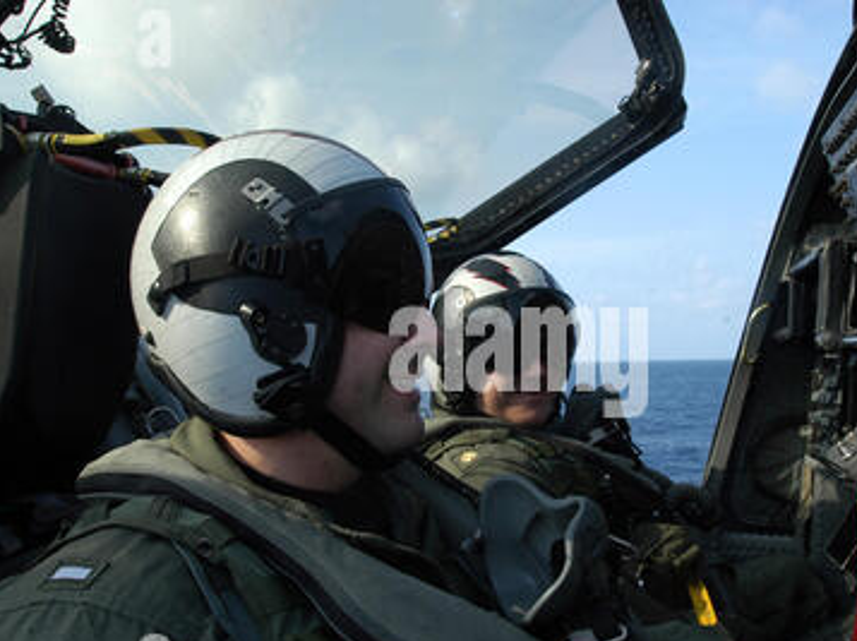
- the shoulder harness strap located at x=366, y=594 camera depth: 70.0 centimetres
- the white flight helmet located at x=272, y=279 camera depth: 83.0 centimetres
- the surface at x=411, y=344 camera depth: 89.8 centimetres
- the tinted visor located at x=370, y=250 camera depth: 86.5 centimetres
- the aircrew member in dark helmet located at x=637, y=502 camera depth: 171.2 centimetres
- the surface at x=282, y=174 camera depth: 84.2 centimetres
